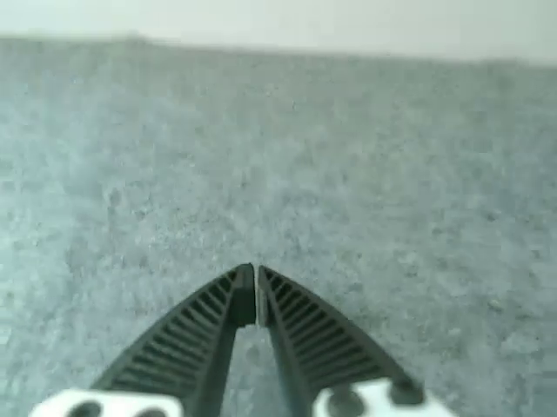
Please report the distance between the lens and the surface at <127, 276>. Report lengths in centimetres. 22.8 cm
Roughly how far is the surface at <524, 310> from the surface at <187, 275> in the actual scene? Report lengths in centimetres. 20.0 cm
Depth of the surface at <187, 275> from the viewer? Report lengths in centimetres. 23.1 cm
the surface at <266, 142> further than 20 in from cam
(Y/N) N
